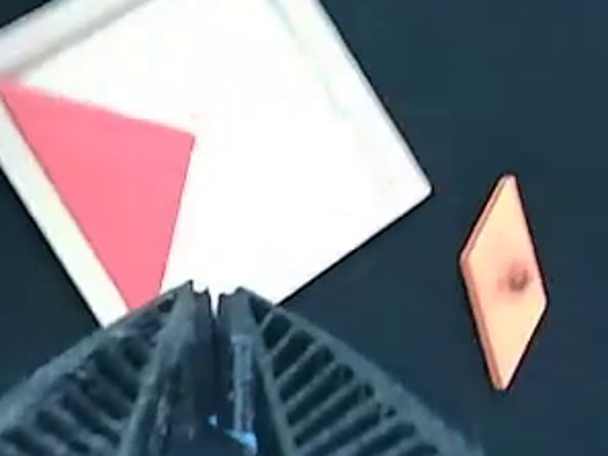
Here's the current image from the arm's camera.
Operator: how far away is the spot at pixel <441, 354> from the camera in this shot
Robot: 341 mm
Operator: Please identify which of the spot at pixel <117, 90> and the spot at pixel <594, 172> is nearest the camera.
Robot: the spot at pixel <117, 90>
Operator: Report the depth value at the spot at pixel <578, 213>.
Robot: 362 mm
